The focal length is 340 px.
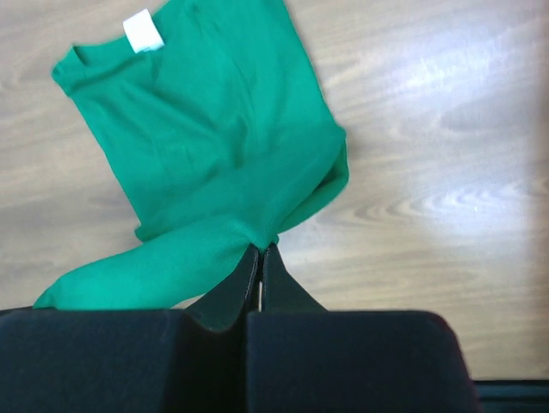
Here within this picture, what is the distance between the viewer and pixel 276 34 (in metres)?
0.30

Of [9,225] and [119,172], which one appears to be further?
[9,225]

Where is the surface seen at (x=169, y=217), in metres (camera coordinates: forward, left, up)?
(0.354, 0.110, -0.012)

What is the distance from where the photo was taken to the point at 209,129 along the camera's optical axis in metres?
0.33

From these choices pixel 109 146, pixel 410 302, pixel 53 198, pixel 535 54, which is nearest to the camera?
pixel 535 54

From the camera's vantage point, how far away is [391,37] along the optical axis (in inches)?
11.07

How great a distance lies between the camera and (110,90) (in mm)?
344

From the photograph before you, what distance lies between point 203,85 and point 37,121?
0.21m

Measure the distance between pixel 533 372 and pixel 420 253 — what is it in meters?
0.16

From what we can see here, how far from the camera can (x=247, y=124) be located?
32.6 cm

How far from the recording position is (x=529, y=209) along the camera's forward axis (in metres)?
0.29

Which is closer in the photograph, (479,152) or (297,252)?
(479,152)

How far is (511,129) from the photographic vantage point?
0.909 feet

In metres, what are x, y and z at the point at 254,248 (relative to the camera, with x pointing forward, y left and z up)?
(0.140, 0.008, -0.017)

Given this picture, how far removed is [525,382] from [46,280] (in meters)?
0.56

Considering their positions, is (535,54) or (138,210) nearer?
(535,54)

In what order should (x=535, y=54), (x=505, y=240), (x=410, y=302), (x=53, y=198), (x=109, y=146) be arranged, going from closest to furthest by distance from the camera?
(x=535, y=54), (x=505, y=240), (x=410, y=302), (x=109, y=146), (x=53, y=198)

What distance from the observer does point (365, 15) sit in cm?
28.2

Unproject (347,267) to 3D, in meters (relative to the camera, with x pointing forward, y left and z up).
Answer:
(0.337, -0.073, -0.061)

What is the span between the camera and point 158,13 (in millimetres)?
318

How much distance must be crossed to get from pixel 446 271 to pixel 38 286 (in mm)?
489

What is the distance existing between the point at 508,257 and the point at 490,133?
0.371 ft

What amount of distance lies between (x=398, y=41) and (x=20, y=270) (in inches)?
20.28
